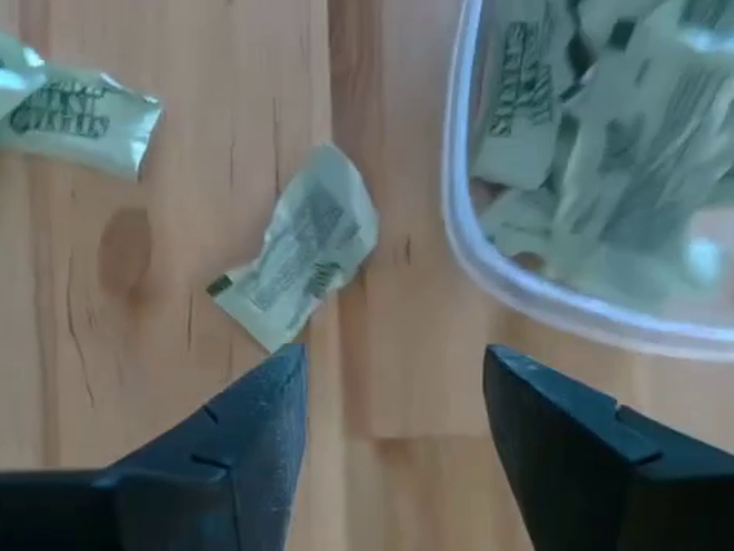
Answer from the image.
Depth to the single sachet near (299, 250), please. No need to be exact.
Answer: About 15 centimeters
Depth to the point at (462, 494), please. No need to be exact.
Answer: About 15 centimeters
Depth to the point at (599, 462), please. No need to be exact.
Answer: About 7 centimeters
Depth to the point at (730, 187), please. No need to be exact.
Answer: About 11 centimeters
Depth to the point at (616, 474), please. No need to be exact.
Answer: About 6 centimeters
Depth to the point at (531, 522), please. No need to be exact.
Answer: About 9 centimeters
